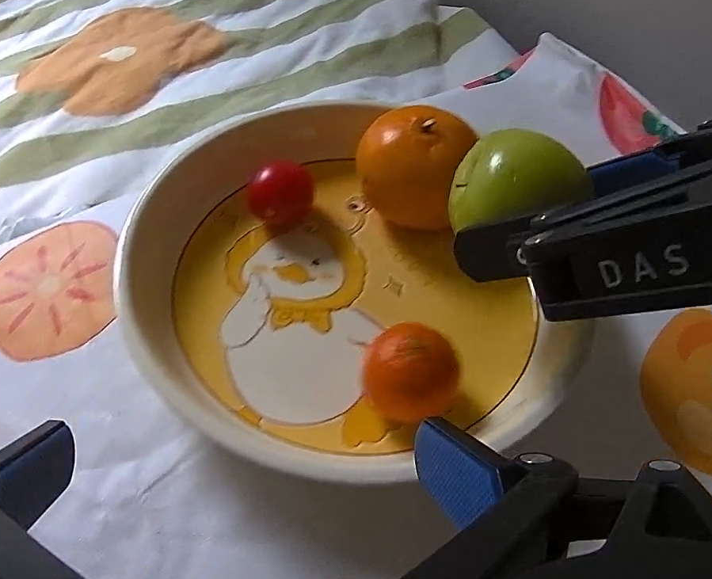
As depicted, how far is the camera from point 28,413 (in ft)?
0.709

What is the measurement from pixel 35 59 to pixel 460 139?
73.0 cm

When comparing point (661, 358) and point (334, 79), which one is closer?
point (661, 358)

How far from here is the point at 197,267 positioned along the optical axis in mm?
260

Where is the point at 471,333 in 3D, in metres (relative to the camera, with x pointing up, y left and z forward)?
(-0.019, -0.050, 0.250)

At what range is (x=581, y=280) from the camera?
12.4 centimetres

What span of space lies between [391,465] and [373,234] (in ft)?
0.421

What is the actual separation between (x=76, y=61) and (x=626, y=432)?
782mm

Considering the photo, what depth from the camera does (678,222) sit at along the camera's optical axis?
0.099 meters

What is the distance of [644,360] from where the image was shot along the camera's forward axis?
0.831 ft

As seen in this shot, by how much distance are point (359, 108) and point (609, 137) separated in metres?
0.167

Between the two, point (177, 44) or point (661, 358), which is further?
point (177, 44)

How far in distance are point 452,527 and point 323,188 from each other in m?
0.175

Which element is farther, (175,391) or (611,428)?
(611,428)

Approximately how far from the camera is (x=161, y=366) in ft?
0.660

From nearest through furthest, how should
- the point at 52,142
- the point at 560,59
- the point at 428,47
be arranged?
1. the point at 560,59
2. the point at 52,142
3. the point at 428,47

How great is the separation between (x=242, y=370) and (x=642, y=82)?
80.5cm

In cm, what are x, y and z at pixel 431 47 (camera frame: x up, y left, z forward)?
(31.0, -10.7, 72.2)

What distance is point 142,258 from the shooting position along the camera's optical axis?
9.34 inches

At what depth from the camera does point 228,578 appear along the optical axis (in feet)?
0.610

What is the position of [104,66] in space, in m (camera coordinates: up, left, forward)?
(0.300, 0.323, 0.695)

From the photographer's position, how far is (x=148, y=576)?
18.3cm

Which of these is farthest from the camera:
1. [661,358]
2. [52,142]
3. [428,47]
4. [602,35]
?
[602,35]
